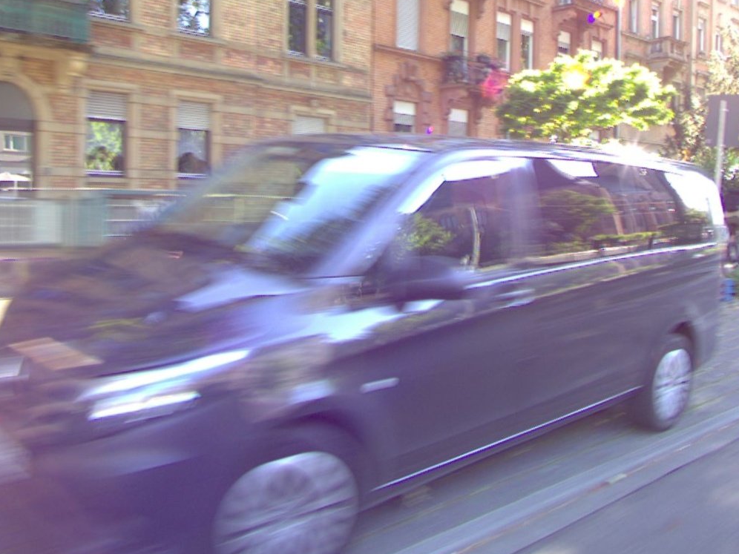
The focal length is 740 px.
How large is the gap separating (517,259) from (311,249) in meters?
1.20

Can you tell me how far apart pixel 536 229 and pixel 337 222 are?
134 cm

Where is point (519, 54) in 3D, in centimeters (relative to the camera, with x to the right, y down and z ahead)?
(543, -786, 2686)

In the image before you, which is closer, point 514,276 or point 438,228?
point 514,276

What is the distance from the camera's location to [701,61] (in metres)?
37.5

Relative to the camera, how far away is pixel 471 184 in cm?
409

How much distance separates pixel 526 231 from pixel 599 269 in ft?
2.06

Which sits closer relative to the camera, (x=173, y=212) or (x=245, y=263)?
(x=245, y=263)

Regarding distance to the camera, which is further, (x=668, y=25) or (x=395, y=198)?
(x=668, y=25)

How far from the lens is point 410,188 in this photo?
3276 millimetres

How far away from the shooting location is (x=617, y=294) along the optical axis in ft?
14.8

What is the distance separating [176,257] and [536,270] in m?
1.93

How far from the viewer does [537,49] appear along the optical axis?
27.8 m

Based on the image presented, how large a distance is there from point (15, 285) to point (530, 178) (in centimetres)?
261

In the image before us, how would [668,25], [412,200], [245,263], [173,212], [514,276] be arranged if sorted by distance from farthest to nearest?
[668,25] → [173,212] → [514,276] → [412,200] → [245,263]

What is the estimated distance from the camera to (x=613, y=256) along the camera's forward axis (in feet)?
14.6

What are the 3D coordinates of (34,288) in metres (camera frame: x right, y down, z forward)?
(-1.47, 0.05, 3.13)

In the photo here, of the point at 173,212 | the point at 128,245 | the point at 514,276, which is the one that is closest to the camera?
the point at 128,245

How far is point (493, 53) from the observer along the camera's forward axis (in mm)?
24002

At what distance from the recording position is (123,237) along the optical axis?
146 inches

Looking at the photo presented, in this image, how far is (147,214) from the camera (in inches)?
161

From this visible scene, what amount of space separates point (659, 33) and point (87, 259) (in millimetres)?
35135

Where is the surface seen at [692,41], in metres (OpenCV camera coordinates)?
(15.87, -11.28, 36.93)
